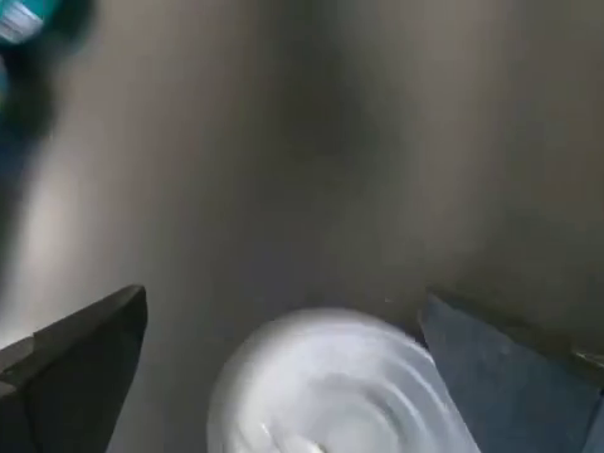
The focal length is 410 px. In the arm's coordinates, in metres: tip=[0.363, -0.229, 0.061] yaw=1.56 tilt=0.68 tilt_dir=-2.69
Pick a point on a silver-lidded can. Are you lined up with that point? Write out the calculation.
Silver-lidded can: at (326, 384)
Where the gripper would land if lowered straight down: (324, 312)
Error right in the picture ≈ -0.001 m
Error up in the picture ≈ -0.028 m
Picture right, in the arm's axes = (cos(yaw), sin(yaw)) = (cos(1.56), sin(1.56)) = (0.011, 1.000)
Picture up, in the arm's axes = (-sin(yaw), cos(yaw)) = (-1.000, 0.011)
Move = error right · picture right + error up · picture up = -0.001 · (0.011, 1.000) + (-0.028) · (-1.000, 0.011) = (0.028, -0.001) m
Goal = tip + move = (0.363, -0.229) + (0.028, -0.001) = (0.391, -0.230) m
Distance to move = √(0.028² + (-0.001)²) = 0.028 m
Lined up (within 0.02 m)? 0.028 ≥ 0.02, so no
